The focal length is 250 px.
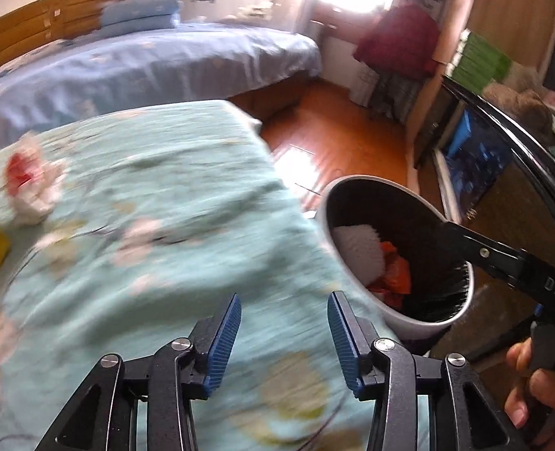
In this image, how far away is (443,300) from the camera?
235mm

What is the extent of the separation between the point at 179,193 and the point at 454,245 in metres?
0.208

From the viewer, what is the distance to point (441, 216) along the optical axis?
0.932 feet

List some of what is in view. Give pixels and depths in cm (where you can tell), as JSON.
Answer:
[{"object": "crumpled tissue", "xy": [36, 201]}, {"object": "dark cabinet", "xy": [510, 170]}, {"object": "orange wrapper", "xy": [396, 274], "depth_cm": 31.8}, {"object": "white foam net", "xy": [357, 244]}, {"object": "round trash bin", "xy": [428, 322]}, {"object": "teal floral bedcover", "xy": [151, 227], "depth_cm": 16.3}]

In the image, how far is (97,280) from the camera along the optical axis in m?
0.128

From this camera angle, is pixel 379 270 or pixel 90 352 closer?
pixel 90 352

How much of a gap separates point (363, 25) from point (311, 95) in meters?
0.945

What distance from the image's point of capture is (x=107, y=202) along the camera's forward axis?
17.2 cm

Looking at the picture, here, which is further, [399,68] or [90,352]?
[399,68]

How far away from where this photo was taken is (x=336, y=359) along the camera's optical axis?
0.123 metres

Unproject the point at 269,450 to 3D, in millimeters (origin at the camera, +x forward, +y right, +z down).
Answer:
(86, -5, 109)

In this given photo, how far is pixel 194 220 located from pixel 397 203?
264 mm

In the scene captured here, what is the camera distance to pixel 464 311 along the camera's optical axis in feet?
0.605

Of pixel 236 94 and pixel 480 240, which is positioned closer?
pixel 480 240

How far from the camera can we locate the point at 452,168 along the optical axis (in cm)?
75.4

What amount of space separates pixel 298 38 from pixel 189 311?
152.7 cm

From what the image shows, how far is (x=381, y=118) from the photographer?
194.4 centimetres

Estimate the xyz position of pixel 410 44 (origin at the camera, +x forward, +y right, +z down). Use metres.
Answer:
(1.324, 0.985, -1.368)
